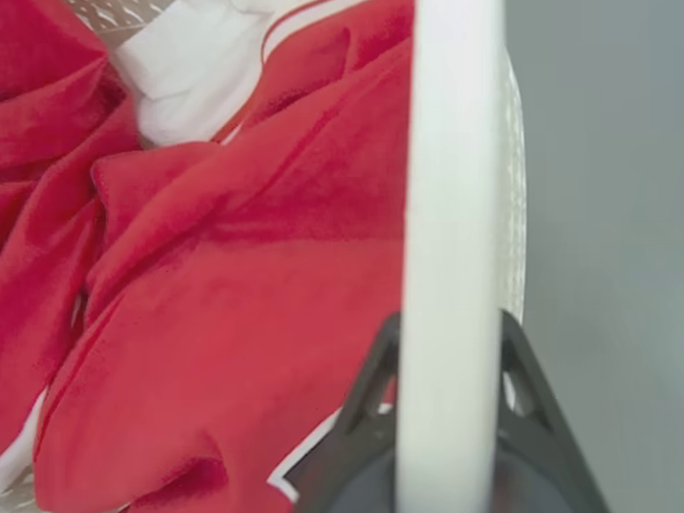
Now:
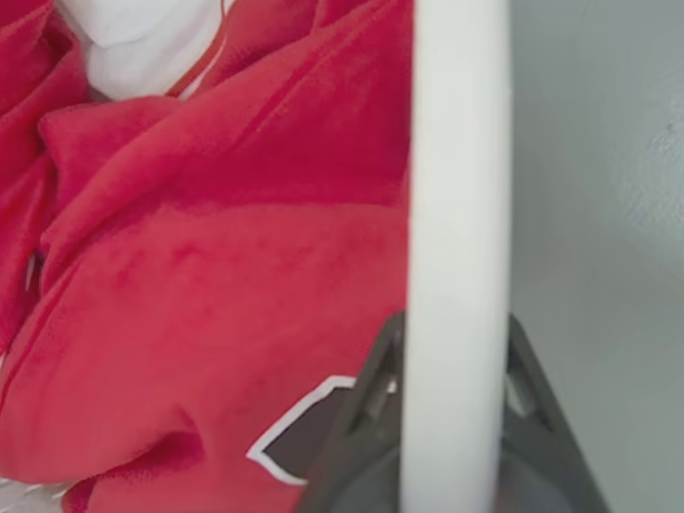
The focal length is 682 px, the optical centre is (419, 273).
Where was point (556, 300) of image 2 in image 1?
[624, 270]
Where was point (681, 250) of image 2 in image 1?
out of view
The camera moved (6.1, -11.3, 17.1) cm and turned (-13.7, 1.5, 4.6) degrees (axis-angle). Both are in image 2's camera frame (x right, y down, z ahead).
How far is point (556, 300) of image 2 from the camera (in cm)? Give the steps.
Match in image 1: (624, 270)
Lens distortion: small
Without the rotation = (624, 270) rotated by (13.7, -1.5, -4.6) degrees = (603, 88)
Parallax in y = 88 − 300 = -212 px
Pixels from centre = 88 − 273 = -185 px
Depth = (focal length × move down − pixels from centre × move ahead) / parallax = (682 × (-11.3) − (-185) × 17.1) / (-212) = (-7706.6 − (-3163.5)) / (-212) = -4543.1 / (-212) = 21.4 cm
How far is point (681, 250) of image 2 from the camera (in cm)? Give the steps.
Match in image 1: out of view, so can't triangulate
Depth ≈ 20.3 cm
